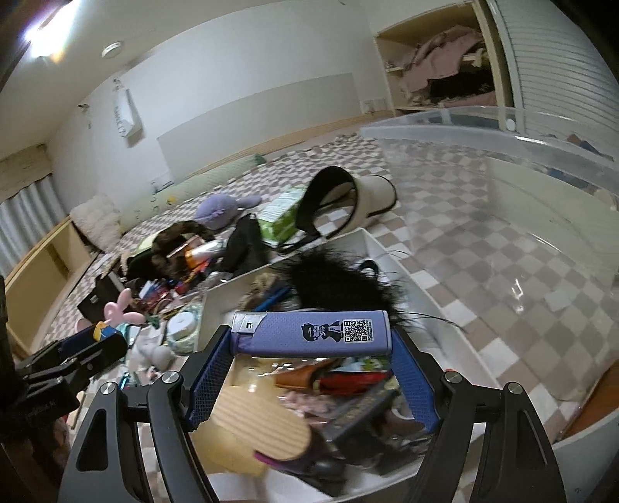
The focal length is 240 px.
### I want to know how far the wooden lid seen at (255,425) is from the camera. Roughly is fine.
roughly 6 inches

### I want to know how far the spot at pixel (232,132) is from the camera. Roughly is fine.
roughly 43 inches

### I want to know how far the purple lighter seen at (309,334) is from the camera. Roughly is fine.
roughly 4 inches

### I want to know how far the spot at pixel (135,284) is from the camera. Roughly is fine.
roughly 18 inches

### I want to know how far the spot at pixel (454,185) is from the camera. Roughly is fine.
roughly 7 inches

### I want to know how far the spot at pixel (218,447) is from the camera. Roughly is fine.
roughly 7 inches

